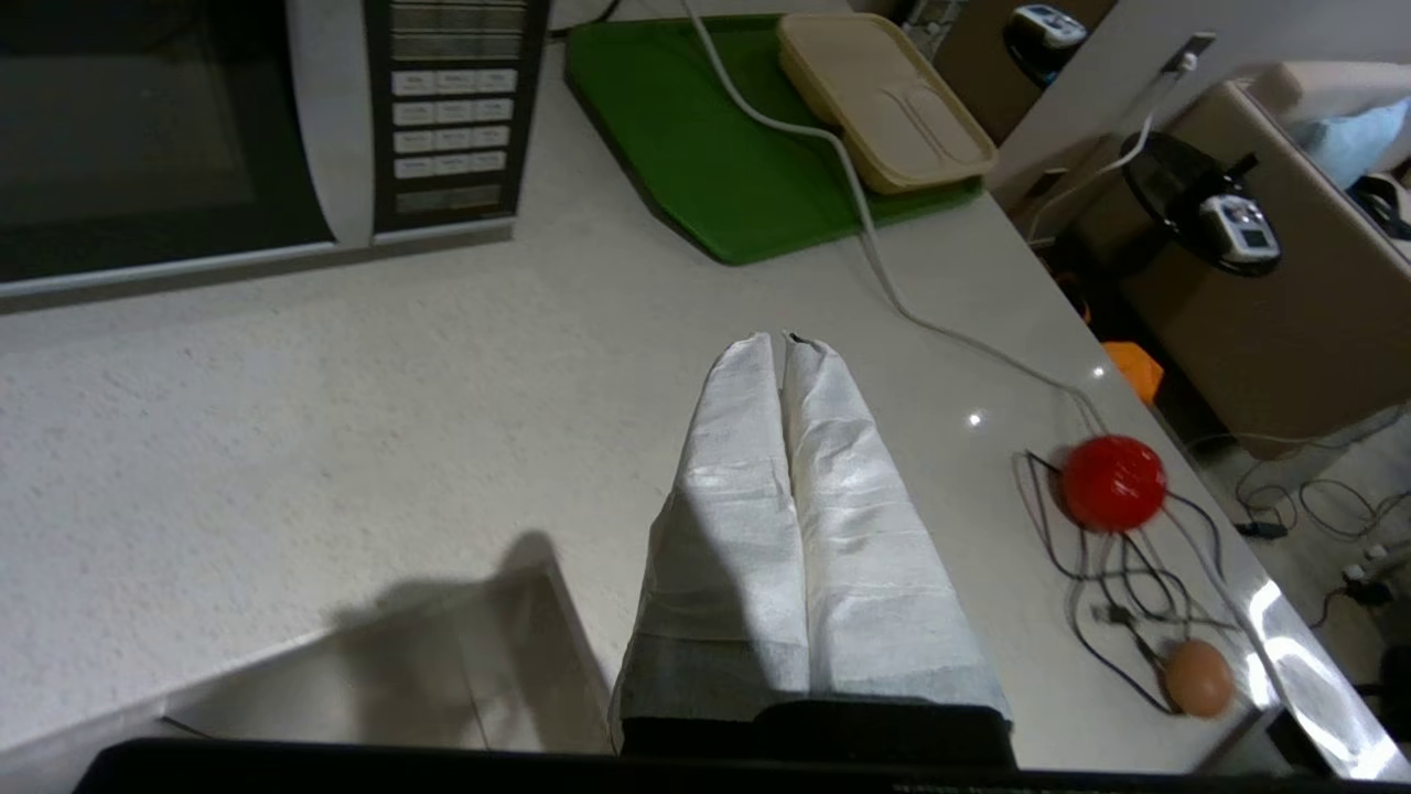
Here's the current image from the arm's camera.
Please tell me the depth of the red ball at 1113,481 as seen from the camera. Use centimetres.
approx. 54.3 centimetres

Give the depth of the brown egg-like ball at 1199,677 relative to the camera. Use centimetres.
approx. 51.4 centimetres

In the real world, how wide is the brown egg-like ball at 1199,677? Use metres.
approx. 0.051 metres

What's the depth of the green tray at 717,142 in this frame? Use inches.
approx. 25.7 inches

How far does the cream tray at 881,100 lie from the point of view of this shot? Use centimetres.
approx. 71.2 centimetres

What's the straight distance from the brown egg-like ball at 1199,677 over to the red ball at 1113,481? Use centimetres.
approx. 15.2 centimetres

